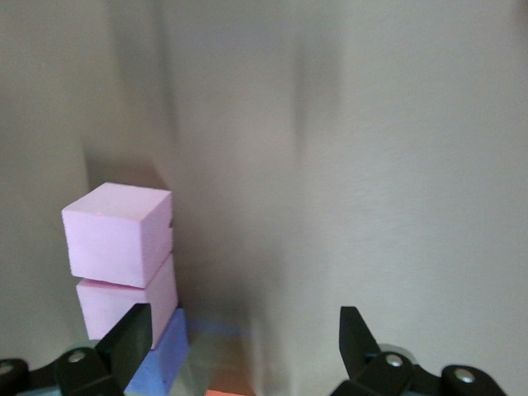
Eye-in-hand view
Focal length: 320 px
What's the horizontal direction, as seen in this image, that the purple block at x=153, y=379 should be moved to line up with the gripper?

Right.

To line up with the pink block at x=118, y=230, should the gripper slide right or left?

Left.

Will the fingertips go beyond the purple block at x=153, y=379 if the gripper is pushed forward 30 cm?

Yes.

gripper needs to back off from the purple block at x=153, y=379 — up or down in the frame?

Up.

